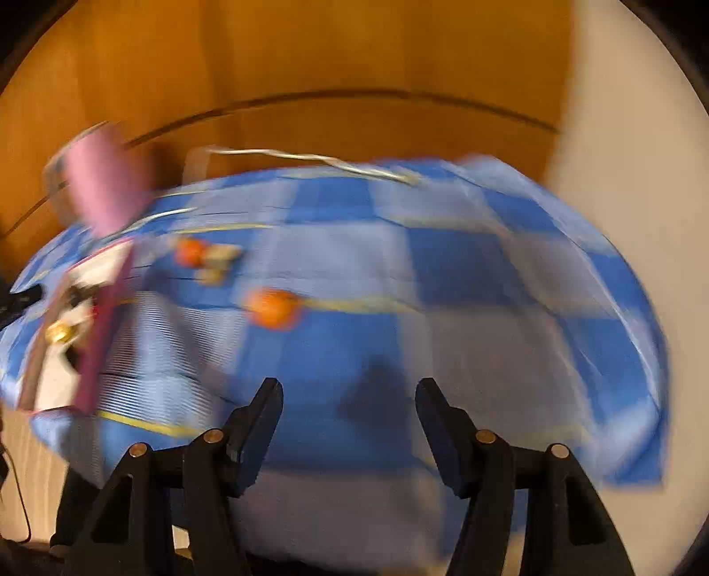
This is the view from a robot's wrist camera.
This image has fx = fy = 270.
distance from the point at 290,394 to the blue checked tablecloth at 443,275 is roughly 8.2 in
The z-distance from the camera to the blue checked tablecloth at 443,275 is 11.7 in.
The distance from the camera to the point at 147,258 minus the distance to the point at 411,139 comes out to -6.3 in.
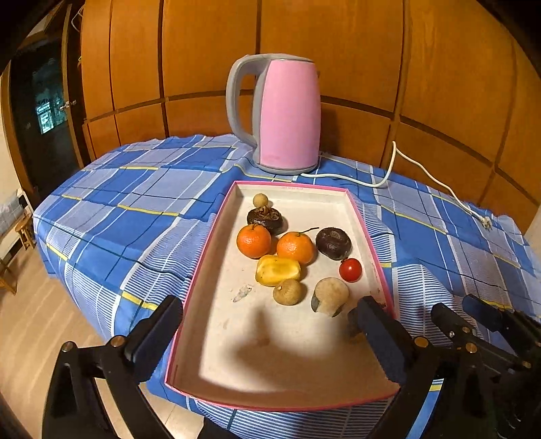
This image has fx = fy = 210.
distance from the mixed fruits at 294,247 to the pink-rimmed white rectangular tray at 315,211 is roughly 4.7 in
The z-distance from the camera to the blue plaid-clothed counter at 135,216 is 12.0 in.
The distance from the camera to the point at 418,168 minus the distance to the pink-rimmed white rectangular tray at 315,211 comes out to 5.1 in.
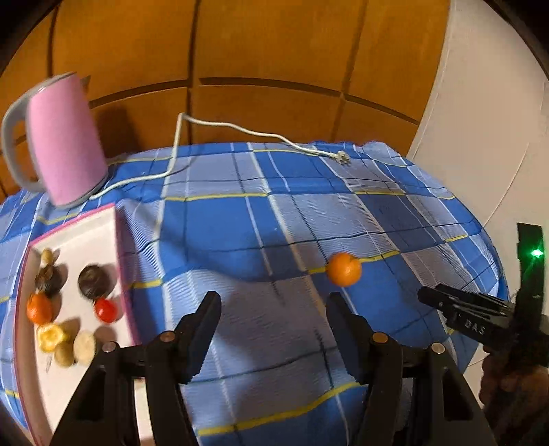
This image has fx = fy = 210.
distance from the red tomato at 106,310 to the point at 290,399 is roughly 7.3 in
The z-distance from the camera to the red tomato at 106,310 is 5.7 in.
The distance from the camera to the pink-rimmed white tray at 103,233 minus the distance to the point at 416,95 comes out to -9.6 in.
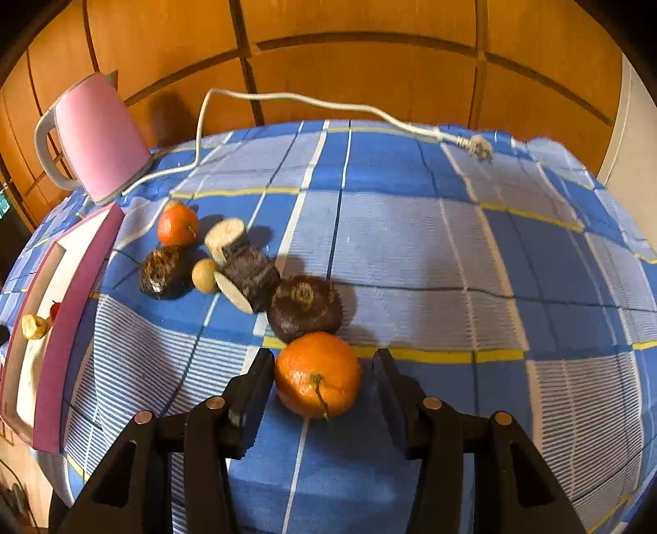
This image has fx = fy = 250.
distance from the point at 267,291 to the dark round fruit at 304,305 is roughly 1.0 in
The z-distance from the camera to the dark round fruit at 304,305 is 5.3 in.
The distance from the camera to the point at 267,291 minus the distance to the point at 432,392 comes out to 1.1 in.
